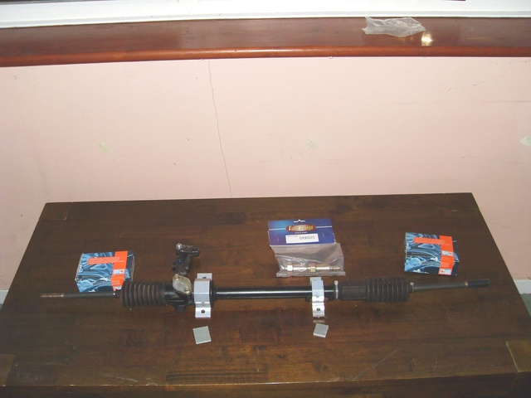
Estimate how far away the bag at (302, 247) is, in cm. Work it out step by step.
Endpoints: (270, 247), (341, 247)
Physical span: about 17.9 cm
Span in pixels = 341 - 270 = 71 px
Focal length: about 540 px
Distance from the camera = focal length * physical span / span in pixels = 540 * 17.9 / 71 = 136.1 cm
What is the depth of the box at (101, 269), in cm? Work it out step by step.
Endpoints: (75, 273), (134, 269)
Physical span: about 14.0 cm
Span in pixels = sqrt((134 - 75)^2 + (273 - 269)^2) = 59 px
Distance from the camera = focal length * physical span / span in pixels = 540 * 14.0 / 59 = 128.1 cm
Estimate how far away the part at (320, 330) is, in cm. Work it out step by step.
Endpoints: (322, 323), (319, 337)
Physical span: about 3.2 cm
Span in pixels = sqrt((322 - 319)^2 + (337 - 323)^2) = 14 px
Distance from the camera = focal length * physical span / span in pixels = 540 * 3.2 / 14 = 123.4 cm
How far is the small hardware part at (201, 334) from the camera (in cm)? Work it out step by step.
Endpoints: (200, 326), (203, 343)
Physical span: about 3.7 cm
Span in pixels = sqrt((203 - 200)^2 + (343 - 326)^2) = 17 px
Distance from the camera = focal length * physical span / span in pixels = 540 * 3.7 / 17 = 117.5 cm
